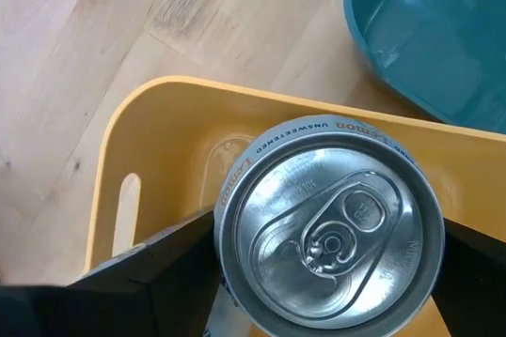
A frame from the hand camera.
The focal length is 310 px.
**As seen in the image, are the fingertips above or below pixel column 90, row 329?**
Above.

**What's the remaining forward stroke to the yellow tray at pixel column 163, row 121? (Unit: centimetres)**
5.5 cm.

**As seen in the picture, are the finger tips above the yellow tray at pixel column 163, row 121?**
No.

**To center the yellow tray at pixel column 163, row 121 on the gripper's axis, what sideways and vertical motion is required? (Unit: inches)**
3.0 in left and 1.1 in up.

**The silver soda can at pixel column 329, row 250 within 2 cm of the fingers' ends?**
No.

